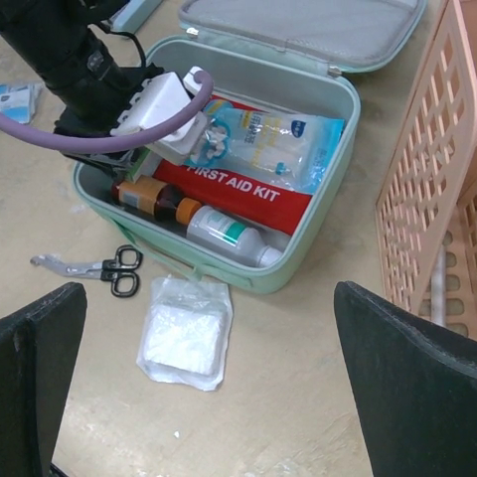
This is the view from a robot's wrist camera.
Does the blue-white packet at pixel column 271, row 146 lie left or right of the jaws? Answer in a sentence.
To bring the tool in line with the blue-white packet at pixel column 271, row 146, nudge it right.
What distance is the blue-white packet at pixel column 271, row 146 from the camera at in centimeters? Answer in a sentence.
The blue-white packet at pixel column 271, row 146 lies at roughly 47.3 cm from the camera.
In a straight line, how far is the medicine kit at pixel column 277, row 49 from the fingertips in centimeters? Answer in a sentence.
Right now, the medicine kit at pixel column 277, row 49 is 38.2 cm from the gripper tips.
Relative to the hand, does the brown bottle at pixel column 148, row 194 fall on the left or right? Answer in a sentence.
To line up with the brown bottle at pixel column 148, row 194, the gripper must shift left.
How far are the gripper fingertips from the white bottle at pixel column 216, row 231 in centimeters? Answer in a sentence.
From the fingertips, the distance to the white bottle at pixel column 216, row 231 comes to 29.0 cm.
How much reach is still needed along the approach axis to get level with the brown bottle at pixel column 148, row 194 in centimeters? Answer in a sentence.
Along where the gripper points, the separation between its tips and the brown bottle at pixel column 148, row 194 is 25.3 cm.
